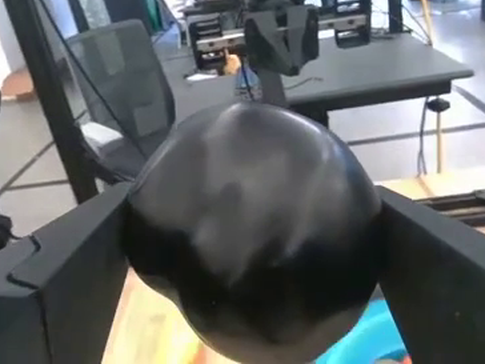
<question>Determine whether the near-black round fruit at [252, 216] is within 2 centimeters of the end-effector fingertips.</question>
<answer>No</answer>
